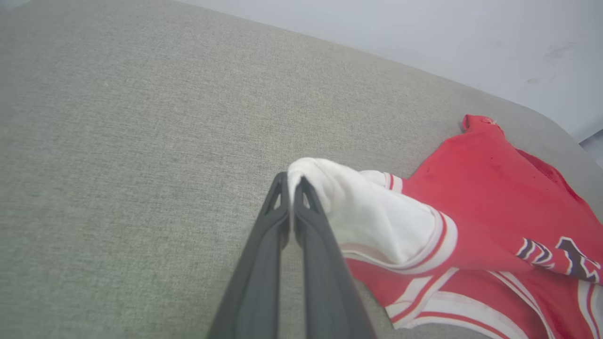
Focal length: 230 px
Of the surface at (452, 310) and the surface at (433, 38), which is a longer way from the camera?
The surface at (433, 38) is deeper.
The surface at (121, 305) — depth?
Estimated at 125 mm.
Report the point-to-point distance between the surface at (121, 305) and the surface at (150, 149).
Straight line: 106 mm.
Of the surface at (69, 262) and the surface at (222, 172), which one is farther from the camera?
It would be the surface at (222, 172).
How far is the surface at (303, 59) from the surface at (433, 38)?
446 mm or so.
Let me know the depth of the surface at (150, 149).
That's 179 mm.
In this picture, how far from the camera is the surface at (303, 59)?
332 mm or so.
